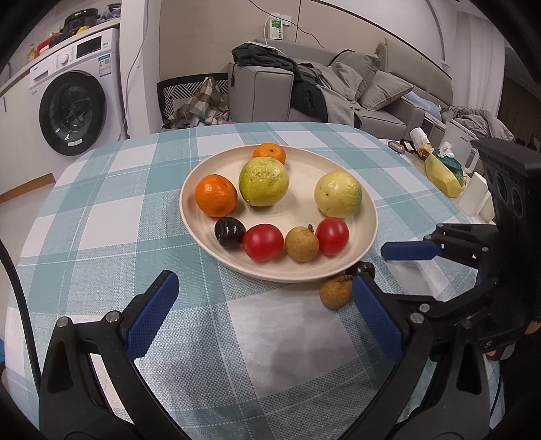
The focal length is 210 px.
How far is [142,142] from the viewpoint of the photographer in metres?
0.397

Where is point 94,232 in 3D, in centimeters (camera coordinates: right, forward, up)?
(-22.7, 20.8, -2.5)

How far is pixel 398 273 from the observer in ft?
0.683

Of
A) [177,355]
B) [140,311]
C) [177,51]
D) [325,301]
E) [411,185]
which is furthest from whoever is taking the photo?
[177,51]

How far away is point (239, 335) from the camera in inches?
6.03

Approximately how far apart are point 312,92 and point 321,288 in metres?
1.248

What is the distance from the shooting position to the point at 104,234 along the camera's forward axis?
0.686ft

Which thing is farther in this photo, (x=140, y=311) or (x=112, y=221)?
(x=112, y=221)

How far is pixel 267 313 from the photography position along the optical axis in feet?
0.560

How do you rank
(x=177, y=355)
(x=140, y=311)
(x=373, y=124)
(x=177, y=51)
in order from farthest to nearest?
(x=177, y=51)
(x=373, y=124)
(x=177, y=355)
(x=140, y=311)

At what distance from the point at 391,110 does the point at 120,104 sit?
2384mm

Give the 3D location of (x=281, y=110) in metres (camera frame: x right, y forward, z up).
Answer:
(0.100, 1.155, 0.620)

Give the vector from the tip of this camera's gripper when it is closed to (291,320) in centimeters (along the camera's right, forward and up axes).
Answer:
(2.4, 3.6, -6.0)

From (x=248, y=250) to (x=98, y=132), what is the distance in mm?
1715

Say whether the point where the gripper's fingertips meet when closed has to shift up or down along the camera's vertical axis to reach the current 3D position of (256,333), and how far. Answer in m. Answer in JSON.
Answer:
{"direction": "down", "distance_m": 0.067}

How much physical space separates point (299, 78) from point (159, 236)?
4.069 feet

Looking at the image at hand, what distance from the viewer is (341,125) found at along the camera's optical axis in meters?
0.589

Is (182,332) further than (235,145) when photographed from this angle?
No

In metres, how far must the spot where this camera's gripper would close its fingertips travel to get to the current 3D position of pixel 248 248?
0.063

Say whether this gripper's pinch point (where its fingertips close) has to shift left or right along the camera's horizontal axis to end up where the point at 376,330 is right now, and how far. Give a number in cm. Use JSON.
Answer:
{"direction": "right", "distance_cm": 5.3}

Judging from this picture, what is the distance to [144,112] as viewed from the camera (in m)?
1.325

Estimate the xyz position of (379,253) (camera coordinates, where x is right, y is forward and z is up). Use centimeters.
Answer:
(14.3, 22.9, -5.1)

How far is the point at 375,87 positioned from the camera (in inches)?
52.89

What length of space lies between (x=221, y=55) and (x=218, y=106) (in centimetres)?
63.3

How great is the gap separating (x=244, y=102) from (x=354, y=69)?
1.010 metres

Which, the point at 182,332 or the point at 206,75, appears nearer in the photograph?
the point at 182,332

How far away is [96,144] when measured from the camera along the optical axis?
3.987 feet
